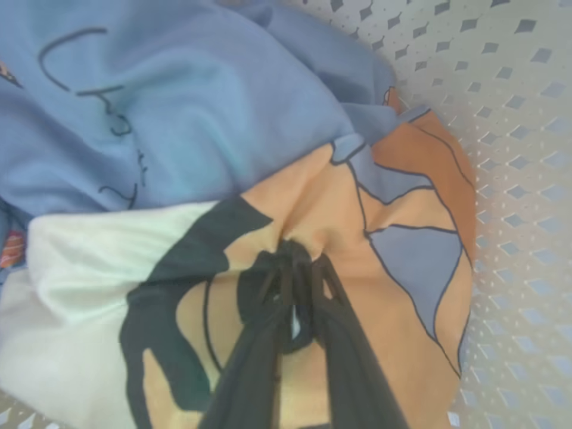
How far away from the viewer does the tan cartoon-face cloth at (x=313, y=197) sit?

8.4 centimetres.

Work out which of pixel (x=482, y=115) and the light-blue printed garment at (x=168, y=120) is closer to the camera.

The light-blue printed garment at (x=168, y=120).

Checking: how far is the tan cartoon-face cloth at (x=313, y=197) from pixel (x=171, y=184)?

4.0 centimetres.

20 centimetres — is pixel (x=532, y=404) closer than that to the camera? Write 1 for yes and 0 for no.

1

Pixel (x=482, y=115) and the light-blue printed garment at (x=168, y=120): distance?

11.7 centimetres.

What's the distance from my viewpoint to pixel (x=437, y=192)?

10.1 centimetres.

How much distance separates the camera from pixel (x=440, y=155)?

10.6 centimetres.

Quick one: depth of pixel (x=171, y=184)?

8.6 centimetres.

